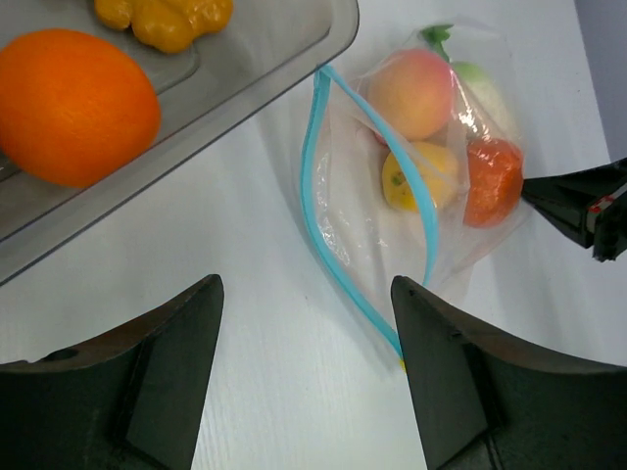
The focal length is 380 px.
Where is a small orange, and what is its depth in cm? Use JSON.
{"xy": [81, 113], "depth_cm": 16.8}
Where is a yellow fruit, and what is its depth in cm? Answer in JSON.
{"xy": [443, 188], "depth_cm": 29.9}
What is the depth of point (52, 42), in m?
0.166
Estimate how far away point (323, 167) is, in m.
0.315
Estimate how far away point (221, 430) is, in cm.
24.0
